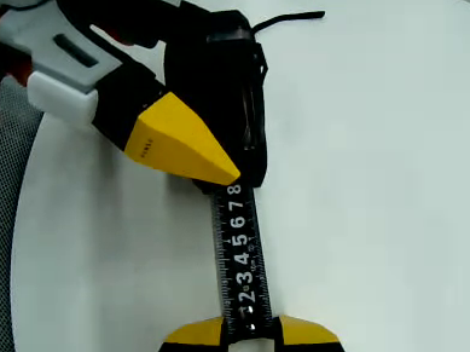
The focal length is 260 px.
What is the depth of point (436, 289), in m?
0.122
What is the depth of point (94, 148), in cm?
17.8
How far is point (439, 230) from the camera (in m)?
0.136
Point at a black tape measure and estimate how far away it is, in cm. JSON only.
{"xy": [248, 316], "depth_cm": 11.2}
